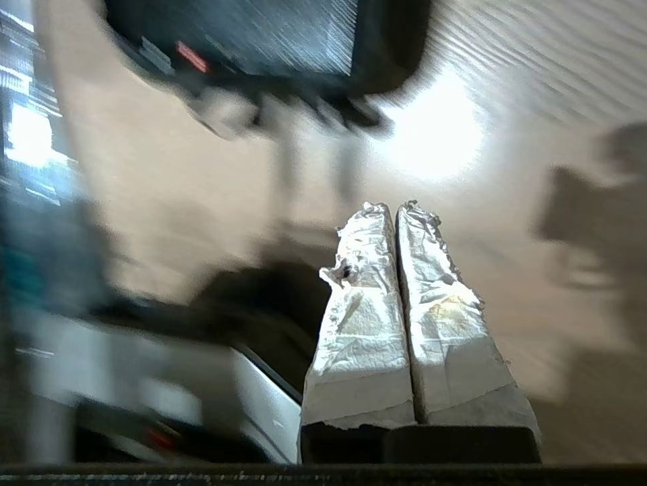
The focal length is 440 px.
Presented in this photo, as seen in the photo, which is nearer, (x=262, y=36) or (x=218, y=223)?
(x=262, y=36)

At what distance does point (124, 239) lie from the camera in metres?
0.78

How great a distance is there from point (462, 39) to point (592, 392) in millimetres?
451

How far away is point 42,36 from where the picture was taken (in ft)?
2.39

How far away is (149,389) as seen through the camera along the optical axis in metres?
0.47

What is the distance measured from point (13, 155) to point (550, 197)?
83.6cm

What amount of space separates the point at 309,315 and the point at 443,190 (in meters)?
0.27

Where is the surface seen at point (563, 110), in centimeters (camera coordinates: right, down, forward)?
(26.2, -14.4, 45.6)

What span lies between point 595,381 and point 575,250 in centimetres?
16.7

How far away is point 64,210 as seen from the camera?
78.7 centimetres

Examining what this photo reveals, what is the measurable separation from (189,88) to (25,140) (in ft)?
1.47

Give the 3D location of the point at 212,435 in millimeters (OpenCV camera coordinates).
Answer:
(-111, 195, 447)

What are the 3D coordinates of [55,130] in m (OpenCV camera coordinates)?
(-0.443, -0.186, 0.753)

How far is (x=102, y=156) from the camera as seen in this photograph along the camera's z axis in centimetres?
74.9

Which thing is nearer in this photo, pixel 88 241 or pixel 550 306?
pixel 550 306

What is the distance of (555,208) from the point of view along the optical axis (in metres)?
0.48

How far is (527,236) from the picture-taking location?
1.641 feet

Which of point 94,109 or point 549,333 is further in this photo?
point 94,109

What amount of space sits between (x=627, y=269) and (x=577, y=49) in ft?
0.81

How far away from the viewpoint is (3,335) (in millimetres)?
774

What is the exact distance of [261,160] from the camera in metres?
0.63

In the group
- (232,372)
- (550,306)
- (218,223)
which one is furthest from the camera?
(218,223)

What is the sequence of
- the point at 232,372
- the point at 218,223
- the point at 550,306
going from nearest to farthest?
the point at 232,372, the point at 550,306, the point at 218,223
